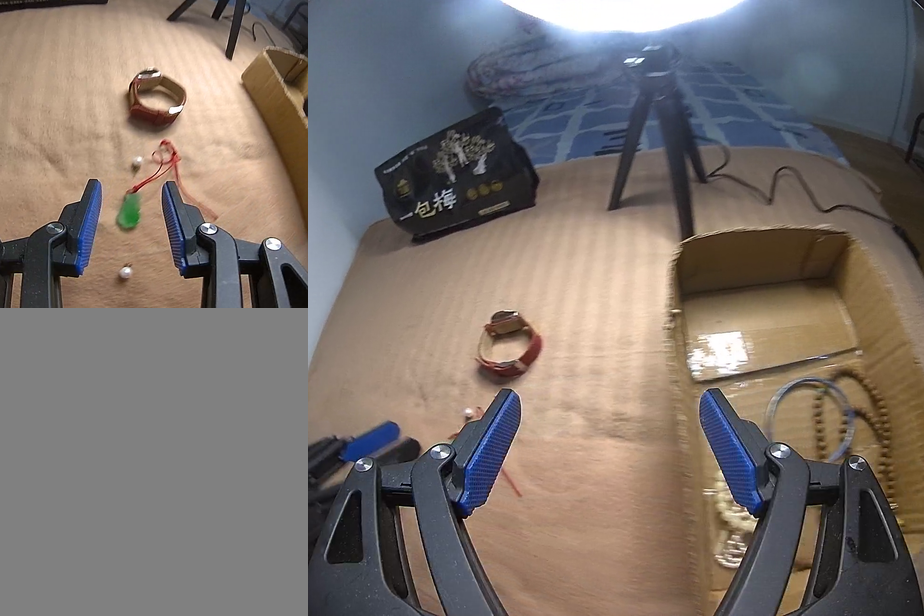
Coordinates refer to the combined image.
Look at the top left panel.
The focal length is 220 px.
What does the green pendant at pixel 129,213 measure across, in centimeters?
-> 1.7 cm.
When you look at this picture and think about how far things are from the camera, which would you say is nearer, the black tripod at pixel 239,6 or the box at pixel 305,127?
1) the box
2) the black tripod
-> 1
